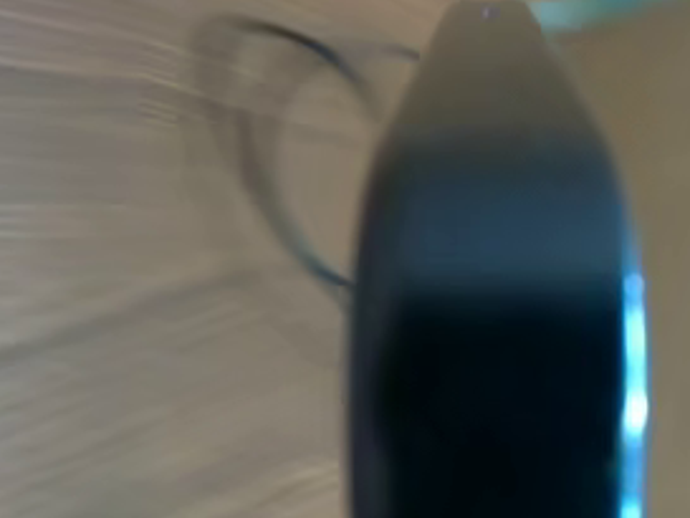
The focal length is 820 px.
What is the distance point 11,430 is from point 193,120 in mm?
203

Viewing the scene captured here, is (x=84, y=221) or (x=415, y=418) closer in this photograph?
(x=415, y=418)

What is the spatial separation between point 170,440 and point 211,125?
183mm

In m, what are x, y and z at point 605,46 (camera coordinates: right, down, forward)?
(0.309, -0.253, 0.962)

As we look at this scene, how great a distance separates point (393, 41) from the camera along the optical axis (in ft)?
2.308

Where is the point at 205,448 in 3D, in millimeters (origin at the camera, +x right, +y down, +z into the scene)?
(-69, 97, 432)

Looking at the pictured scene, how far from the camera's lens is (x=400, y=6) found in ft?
2.401

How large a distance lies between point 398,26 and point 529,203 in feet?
2.280

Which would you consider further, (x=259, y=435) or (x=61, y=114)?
(x=259, y=435)

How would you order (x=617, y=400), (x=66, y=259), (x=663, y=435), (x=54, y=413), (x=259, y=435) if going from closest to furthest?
(x=617, y=400) < (x=54, y=413) < (x=66, y=259) < (x=259, y=435) < (x=663, y=435)

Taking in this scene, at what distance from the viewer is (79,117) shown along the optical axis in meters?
0.422

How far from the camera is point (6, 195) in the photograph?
14.98 inches

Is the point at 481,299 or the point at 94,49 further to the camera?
the point at 94,49

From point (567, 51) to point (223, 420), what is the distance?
0.721m

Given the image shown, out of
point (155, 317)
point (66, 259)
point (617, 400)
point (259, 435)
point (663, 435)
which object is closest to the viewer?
point (617, 400)

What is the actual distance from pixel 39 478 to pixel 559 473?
1.136 ft

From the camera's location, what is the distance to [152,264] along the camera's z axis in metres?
0.436

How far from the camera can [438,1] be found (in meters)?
0.804

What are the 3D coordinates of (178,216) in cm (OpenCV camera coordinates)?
(-8.4, -2.1, 45.7)

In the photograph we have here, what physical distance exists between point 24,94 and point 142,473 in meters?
0.177

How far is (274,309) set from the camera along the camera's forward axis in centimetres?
50.3

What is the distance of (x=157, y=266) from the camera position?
43.9 centimetres

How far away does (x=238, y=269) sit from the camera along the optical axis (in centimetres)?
48.5
